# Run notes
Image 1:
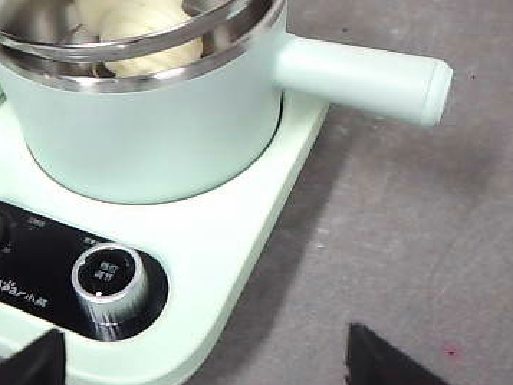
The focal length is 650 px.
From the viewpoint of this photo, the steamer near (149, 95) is 0.28 m away.
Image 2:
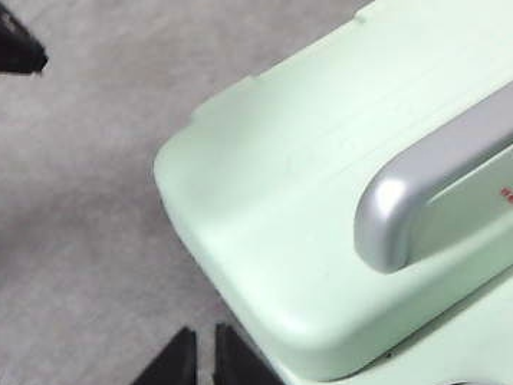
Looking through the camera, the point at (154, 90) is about 0.54 m away.
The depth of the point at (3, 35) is 0.21 m.
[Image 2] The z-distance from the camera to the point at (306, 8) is 0.57 m.
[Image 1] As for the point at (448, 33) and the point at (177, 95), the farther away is the point at (448, 33).
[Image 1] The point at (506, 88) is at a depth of 0.47 m.
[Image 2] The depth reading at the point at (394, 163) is 0.26 m.
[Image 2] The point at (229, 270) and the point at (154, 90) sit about 0.28 m from each other.
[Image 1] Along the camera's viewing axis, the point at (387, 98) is 0.30 m out.
